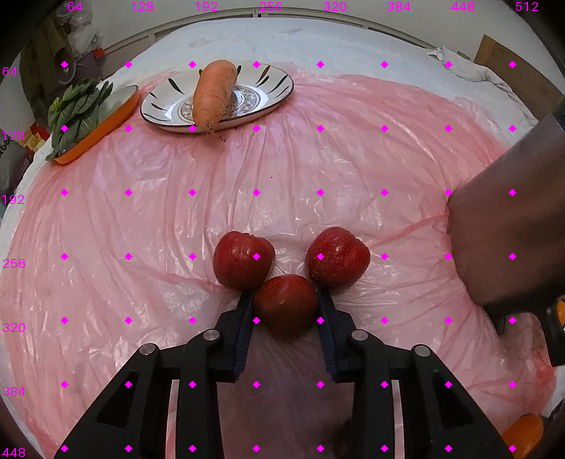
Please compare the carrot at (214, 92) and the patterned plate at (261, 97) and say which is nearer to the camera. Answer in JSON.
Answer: {"value": "carrot"}
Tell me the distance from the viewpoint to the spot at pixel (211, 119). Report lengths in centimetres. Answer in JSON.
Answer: {"value_cm": 15.3}
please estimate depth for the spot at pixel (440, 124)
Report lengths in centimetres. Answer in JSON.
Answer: {"value_cm": 21.1}
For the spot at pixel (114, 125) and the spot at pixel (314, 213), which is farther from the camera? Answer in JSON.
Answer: {"value": "spot at pixel (114, 125)"}
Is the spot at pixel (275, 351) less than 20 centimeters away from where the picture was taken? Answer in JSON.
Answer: {"value": true}
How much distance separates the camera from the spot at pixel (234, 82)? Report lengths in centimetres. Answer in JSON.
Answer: {"value_cm": 20.3}
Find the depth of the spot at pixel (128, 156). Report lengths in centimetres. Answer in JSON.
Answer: {"value_cm": 15.2}
